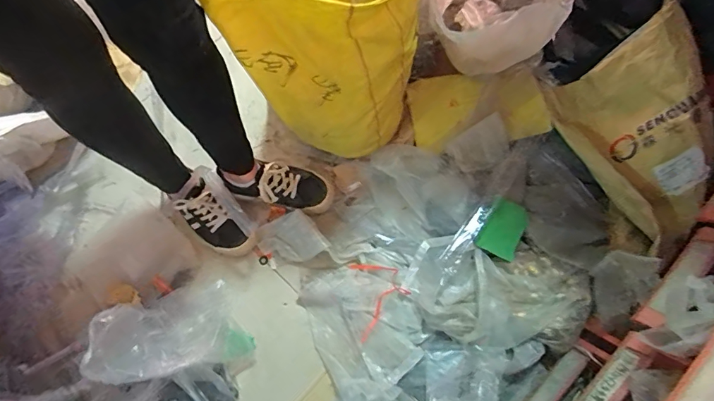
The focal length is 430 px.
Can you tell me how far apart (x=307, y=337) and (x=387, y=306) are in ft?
0.62

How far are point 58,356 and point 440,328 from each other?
2.615ft

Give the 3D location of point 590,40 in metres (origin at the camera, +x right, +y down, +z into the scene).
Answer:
(0.549, -0.376, 0.987)

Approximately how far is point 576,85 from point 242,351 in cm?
94.7

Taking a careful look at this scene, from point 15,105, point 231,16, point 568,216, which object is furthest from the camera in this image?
point 15,105

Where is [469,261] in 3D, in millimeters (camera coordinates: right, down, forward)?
(237, 127, 898)

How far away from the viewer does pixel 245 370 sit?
0.90 meters

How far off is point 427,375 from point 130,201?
2.540 feet

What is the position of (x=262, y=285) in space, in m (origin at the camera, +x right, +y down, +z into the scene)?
(-0.209, 0.190, 0.961)

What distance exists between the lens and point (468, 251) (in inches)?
35.46

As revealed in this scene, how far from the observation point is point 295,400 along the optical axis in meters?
0.88

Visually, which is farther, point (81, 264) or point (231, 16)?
point (81, 264)

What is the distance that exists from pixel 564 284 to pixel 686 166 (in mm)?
327

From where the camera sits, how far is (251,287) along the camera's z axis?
960 mm

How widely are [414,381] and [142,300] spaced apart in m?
0.59

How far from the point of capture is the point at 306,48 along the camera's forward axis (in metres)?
0.72

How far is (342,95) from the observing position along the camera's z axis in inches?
31.44

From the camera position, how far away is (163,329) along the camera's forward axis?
87.4 centimetres

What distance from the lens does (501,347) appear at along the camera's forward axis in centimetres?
85.3

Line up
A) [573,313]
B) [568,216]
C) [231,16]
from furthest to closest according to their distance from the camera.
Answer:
[568,216]
[573,313]
[231,16]

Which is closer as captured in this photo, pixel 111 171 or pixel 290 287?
pixel 290 287

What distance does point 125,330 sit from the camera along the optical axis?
2.696ft

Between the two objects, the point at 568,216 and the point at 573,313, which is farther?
the point at 568,216
